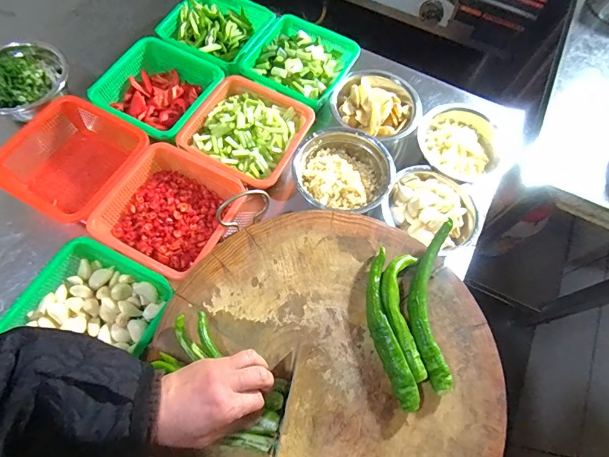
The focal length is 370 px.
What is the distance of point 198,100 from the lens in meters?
0.607

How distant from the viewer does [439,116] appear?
66.4 centimetres

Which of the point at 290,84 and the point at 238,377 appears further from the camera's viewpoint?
the point at 290,84

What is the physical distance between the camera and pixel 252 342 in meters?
0.442

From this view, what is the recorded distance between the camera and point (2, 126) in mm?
614

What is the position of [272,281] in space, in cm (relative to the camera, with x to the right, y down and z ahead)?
(-4.1, 6.8, 47.1)

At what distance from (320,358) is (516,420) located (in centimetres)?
109.4

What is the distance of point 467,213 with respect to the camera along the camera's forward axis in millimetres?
589

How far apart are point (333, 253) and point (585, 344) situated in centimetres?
96.6

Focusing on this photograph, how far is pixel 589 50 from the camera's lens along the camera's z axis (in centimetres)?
80.4

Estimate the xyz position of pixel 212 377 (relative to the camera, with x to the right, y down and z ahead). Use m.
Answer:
(-0.087, 0.141, 0.350)

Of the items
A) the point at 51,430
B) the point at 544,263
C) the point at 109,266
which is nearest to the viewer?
the point at 51,430

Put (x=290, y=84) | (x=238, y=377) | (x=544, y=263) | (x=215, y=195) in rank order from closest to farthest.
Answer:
(x=238, y=377) → (x=215, y=195) → (x=290, y=84) → (x=544, y=263)

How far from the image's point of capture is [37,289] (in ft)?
1.539

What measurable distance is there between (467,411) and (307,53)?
1.996 ft

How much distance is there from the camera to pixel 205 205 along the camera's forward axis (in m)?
0.575

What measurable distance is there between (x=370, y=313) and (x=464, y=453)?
177mm

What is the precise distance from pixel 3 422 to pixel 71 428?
0.046m

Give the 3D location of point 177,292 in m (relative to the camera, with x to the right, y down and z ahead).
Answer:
(-0.157, 0.080, 0.458)

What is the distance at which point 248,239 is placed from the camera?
49.2 centimetres

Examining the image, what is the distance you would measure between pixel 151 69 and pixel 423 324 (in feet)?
2.029

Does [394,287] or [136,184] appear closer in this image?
[394,287]

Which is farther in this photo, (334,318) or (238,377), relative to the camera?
(334,318)
